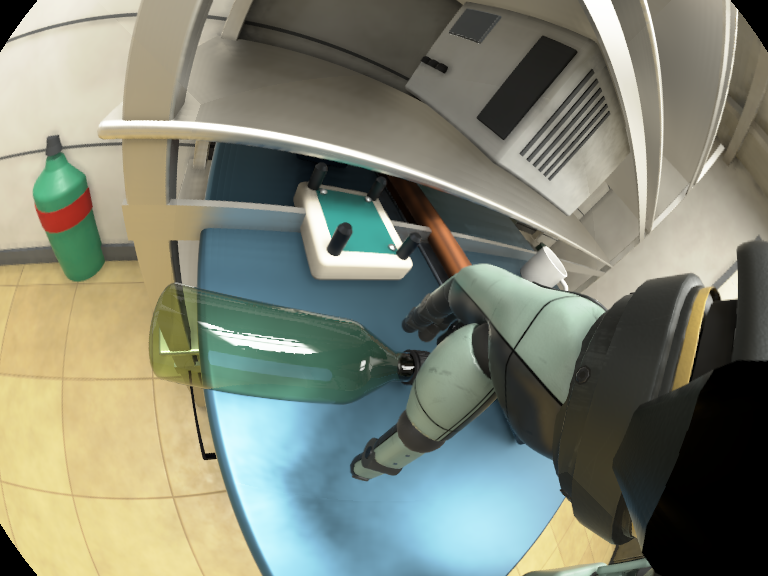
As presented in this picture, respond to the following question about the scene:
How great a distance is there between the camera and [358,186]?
44.8 cm

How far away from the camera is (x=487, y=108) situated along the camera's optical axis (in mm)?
522

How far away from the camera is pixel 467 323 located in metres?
0.11

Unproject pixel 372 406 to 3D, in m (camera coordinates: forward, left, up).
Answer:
(0.228, 0.010, -0.106)

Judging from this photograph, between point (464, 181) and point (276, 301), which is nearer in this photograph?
point (276, 301)

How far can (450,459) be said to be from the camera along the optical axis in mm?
228

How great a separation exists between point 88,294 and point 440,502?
4.766 feet

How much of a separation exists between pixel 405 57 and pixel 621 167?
1177mm

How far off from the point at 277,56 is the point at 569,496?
0.76 m

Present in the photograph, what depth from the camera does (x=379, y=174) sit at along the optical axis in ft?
1.67

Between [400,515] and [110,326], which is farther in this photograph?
[110,326]

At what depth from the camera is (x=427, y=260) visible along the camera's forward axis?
407 millimetres

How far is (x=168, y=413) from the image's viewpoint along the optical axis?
692 mm

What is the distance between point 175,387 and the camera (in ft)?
2.50

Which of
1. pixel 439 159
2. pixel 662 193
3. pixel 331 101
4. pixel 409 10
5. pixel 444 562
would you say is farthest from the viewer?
pixel 662 193

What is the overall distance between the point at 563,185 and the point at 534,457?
2.635ft

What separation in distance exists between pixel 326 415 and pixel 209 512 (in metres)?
0.93

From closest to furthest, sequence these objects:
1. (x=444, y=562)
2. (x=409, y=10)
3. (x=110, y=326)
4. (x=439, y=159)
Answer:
1. (x=444, y=562)
2. (x=439, y=159)
3. (x=409, y=10)
4. (x=110, y=326)

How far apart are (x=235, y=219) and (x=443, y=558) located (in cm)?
39.6

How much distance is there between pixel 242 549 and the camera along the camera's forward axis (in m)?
0.53

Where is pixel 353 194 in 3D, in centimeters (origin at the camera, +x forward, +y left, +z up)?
(35.5, 4.2, 12.8)

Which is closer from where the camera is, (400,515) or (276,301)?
(400,515)

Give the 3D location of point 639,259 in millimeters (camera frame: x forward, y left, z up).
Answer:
(1891, -2609, 291)
